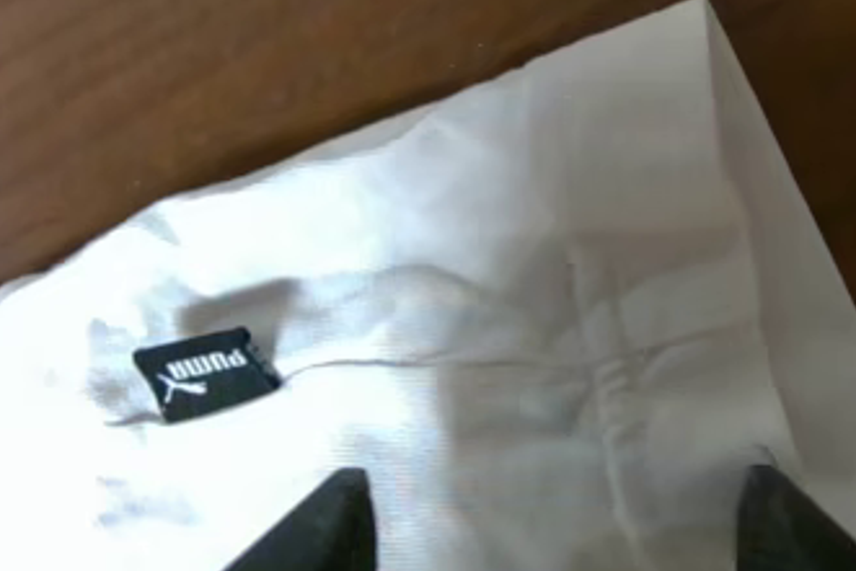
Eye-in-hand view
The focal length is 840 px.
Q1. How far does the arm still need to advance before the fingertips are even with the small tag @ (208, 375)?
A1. About 2.3cm, forward only.

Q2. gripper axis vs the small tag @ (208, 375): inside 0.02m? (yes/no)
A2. No

